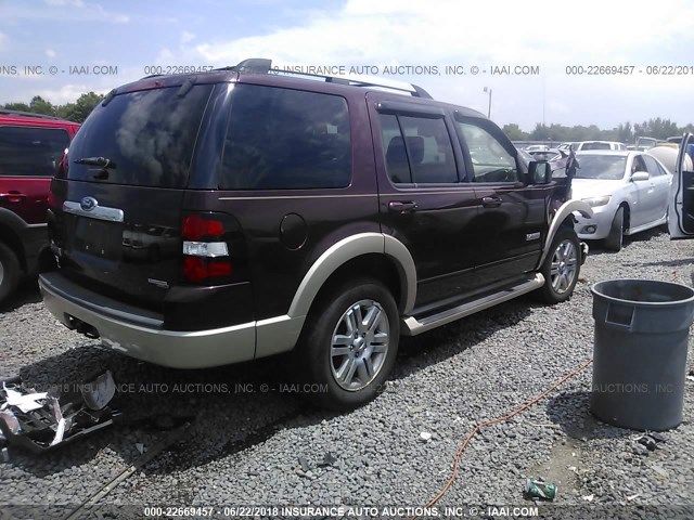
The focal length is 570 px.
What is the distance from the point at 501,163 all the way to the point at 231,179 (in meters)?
2.82

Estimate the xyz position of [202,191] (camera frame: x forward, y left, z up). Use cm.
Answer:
(281, 71, 34)

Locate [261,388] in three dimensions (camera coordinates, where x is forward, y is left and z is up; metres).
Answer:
(3.87, 0.58, -0.87)

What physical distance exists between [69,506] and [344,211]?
2.05 metres

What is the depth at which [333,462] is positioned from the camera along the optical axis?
306cm

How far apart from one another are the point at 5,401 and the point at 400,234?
101 inches

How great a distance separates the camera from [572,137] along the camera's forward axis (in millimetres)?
59125

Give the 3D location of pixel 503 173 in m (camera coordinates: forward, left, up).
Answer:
(4.90, -1.34, 0.74)

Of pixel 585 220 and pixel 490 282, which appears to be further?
pixel 585 220

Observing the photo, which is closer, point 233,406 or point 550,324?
point 233,406

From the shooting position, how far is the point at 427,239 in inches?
156

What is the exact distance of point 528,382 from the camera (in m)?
4.11

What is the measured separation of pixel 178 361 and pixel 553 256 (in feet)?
13.7

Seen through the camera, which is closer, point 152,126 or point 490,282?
point 152,126

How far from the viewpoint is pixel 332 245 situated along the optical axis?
3289 mm

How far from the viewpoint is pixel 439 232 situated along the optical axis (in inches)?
160

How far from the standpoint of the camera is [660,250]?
9.63 m

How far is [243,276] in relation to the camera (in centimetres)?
291

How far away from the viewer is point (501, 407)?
12.2 feet

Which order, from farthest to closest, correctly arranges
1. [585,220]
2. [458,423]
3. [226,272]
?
[585,220], [458,423], [226,272]

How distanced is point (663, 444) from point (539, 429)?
2.18ft

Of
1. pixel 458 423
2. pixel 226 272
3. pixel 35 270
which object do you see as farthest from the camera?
pixel 35 270

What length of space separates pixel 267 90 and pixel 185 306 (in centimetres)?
127
